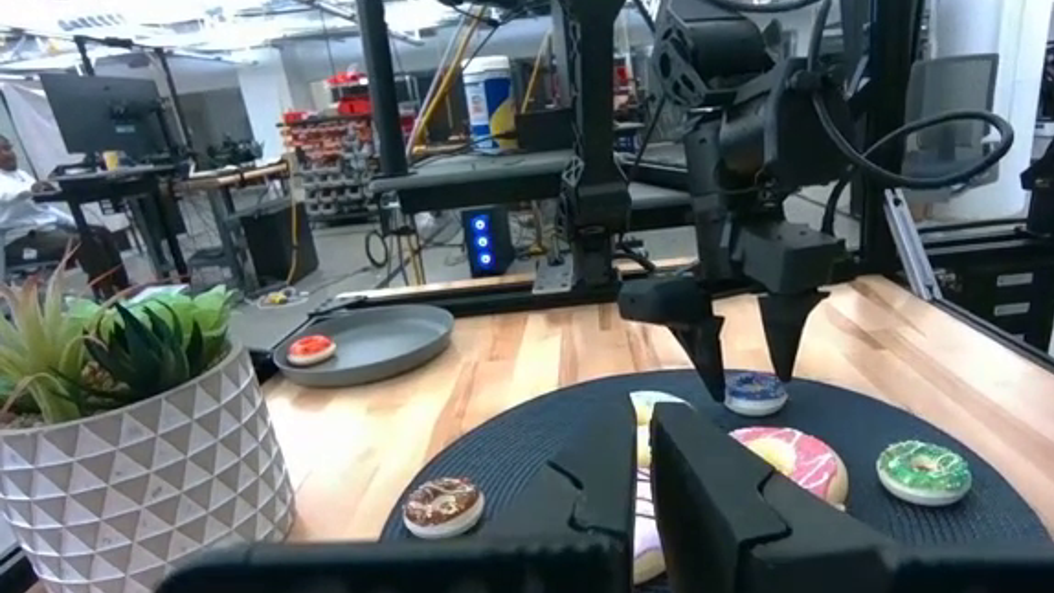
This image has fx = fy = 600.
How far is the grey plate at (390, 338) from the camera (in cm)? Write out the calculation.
Physical span ≈ 18.8 cm
Opposite edges: (274, 358), (449, 336)
Span in pixels = √((449 - 274)² + (358 - 336)²) = 176 px
Distance = focal length · physical span / span in pixels = 600 · 18.8 / 176 = 64.1 cm
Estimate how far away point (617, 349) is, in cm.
63.1
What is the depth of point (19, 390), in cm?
31.4
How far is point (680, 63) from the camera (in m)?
0.399
